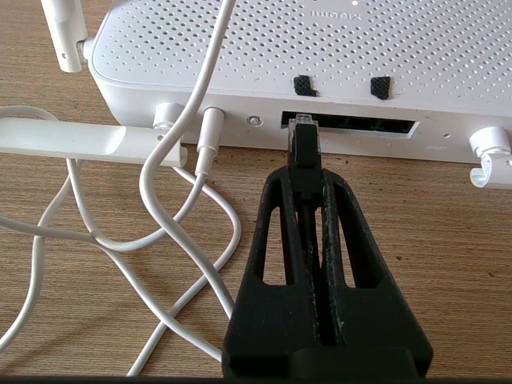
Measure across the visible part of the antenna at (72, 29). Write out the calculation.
Real size ≈ 1.5 cm
Endpoints: (50, 35), (85, 27)
Apparent size = √((85 - 50)² + (35 - 27)²) = 36 px
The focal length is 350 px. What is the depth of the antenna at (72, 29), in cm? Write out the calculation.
Distance from the camera = focal length · real size / apparent size = 350 · 1.5 / 36 = 14.6 cm
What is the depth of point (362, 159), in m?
0.16
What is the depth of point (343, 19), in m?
0.16
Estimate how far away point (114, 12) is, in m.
0.15
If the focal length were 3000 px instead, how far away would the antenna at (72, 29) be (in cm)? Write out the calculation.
Distance from the camera = focal length · real size / apparent size = 3000 · 1.5 / 36 = 125.0 cm
